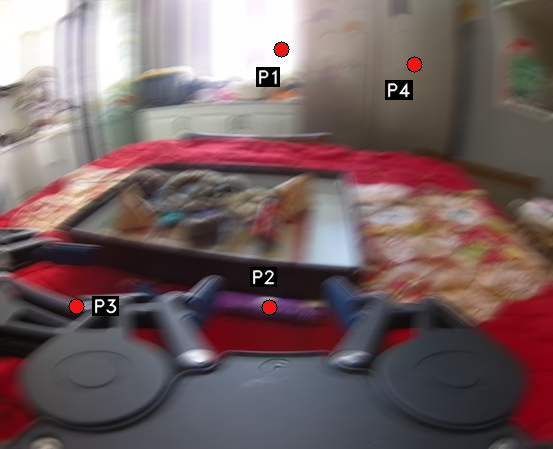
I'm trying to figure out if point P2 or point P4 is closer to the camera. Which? point P2
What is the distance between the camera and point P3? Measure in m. 0.104
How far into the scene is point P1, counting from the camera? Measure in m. 1.835
